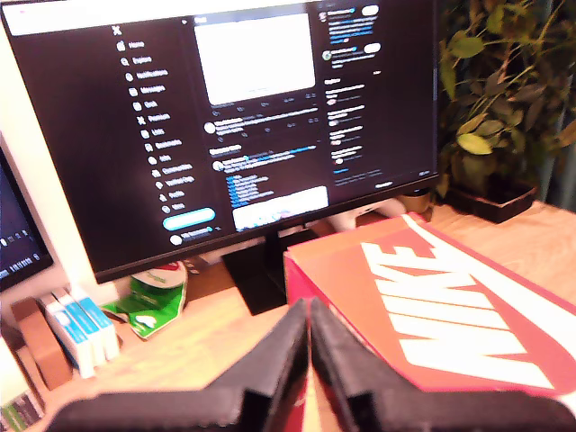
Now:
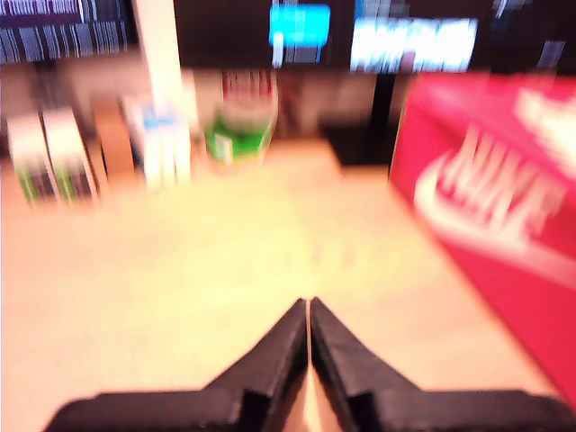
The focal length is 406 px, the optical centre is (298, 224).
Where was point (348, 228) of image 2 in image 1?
hidden
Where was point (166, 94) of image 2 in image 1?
[83, 284]
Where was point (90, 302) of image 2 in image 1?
out of view
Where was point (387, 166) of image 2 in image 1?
[287, 303]
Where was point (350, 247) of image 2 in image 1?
hidden
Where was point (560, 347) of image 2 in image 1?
out of view
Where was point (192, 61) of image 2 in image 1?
[105, 273]
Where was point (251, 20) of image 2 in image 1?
[149, 230]
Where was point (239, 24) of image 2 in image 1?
[140, 236]
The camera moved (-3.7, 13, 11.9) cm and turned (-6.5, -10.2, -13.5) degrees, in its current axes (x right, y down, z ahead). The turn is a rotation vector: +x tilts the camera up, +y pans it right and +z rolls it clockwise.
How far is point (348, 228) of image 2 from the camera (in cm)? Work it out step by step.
In image 1: hidden, so can't triangulate
Depth ≈ 40.9 cm
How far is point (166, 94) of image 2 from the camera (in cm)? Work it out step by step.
In image 1: (83, 284)
Lens distortion: small
Corrected for the turn = (83, 284) rotated by (6.5, 10.2, 13.5) degrees = (166, 196)
Shift in y = 196 - 94 = 102 px
Pixels from centre = 196 - 224 = -28 px
Depth = (focal length × move down - pixels from centre × move ahead) / shift = (406 × 13 - (-28) × 11.9) / 102 = (5278 - (-333.2)) / 102 = 5611.2 / 102 = 55.0 cm
